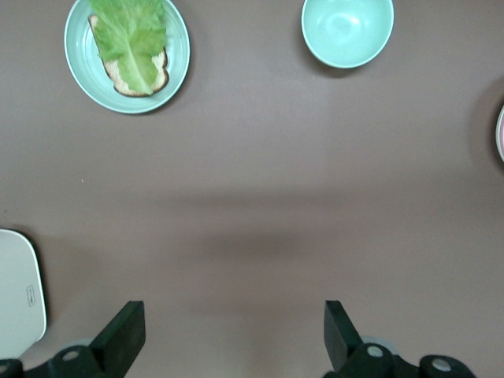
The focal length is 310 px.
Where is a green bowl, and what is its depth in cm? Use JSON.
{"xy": [345, 31], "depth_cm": 48.4}
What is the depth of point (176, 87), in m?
0.498
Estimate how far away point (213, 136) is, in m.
0.529
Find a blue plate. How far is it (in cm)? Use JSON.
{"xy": [81, 50], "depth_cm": 49.7}
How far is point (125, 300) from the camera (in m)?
0.590
